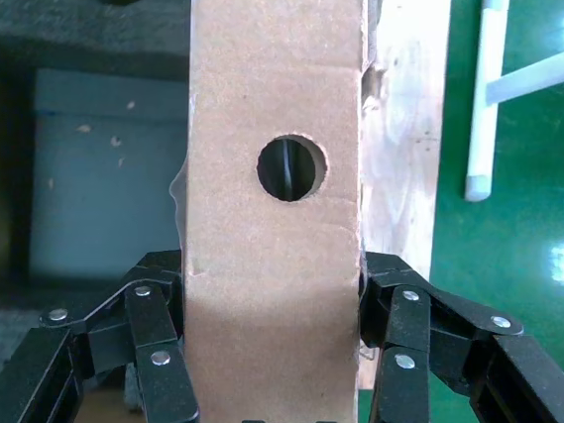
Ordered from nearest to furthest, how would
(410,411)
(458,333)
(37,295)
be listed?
(410,411) < (458,333) < (37,295)

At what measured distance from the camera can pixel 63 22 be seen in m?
0.34

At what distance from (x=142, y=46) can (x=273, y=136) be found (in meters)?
0.29

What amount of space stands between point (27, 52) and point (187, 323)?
13.91 inches

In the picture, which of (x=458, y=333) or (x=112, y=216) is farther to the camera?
(x=112, y=216)

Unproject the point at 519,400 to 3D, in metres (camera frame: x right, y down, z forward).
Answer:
(0.050, 0.040, 0.093)

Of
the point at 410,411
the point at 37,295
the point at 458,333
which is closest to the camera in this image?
the point at 410,411

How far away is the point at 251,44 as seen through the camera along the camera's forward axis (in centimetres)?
12.3

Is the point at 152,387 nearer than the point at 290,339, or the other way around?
the point at 152,387

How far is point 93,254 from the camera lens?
43.8cm

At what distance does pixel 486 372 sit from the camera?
10.7 cm

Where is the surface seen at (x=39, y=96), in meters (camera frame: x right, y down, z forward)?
(-0.237, -0.112, 0.403)

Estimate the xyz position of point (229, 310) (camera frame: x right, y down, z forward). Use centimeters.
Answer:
(-1.5, 2.8, 12.2)

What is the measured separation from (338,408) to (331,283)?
37 millimetres

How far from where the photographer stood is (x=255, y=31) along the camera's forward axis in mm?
123

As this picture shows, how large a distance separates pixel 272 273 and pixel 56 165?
1.267 ft

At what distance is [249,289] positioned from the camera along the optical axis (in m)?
0.12

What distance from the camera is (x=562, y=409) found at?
0.276 ft

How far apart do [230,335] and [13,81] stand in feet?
1.40

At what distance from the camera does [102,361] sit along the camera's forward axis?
4.22 inches

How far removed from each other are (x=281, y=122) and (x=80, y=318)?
0.244ft

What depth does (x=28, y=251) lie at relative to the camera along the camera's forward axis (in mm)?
432

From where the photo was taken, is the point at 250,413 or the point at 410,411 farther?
the point at 250,413
